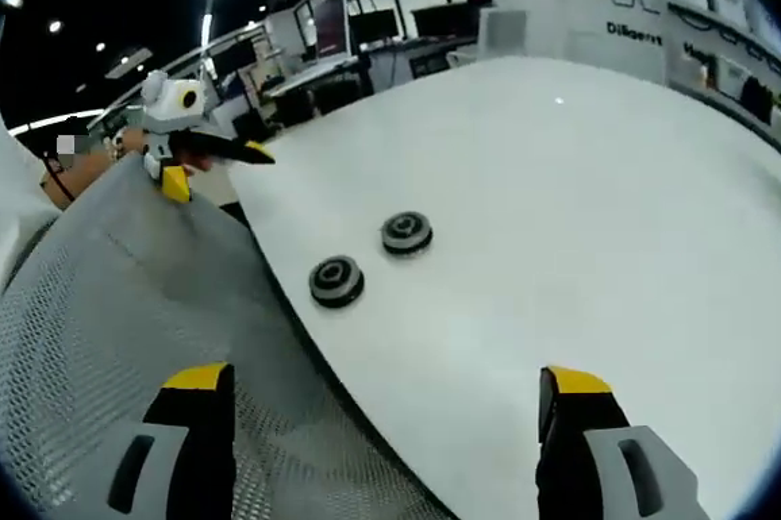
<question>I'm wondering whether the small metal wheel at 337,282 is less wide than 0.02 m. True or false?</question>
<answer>false</answer>
